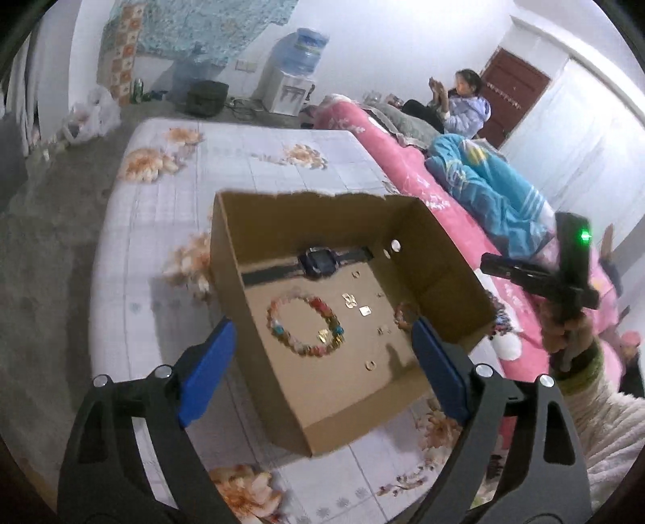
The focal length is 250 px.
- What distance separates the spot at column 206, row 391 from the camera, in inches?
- Approx. 3.0 inches
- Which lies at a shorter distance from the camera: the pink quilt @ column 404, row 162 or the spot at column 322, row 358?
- The spot at column 322, row 358
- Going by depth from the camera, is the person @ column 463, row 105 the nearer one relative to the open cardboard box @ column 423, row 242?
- No
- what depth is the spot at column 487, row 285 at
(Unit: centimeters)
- Approx. 46.0 centimeters
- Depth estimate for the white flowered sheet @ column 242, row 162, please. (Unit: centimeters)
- Approx. 42.4 centimeters
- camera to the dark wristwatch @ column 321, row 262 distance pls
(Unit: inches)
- Approx. 13.0 inches
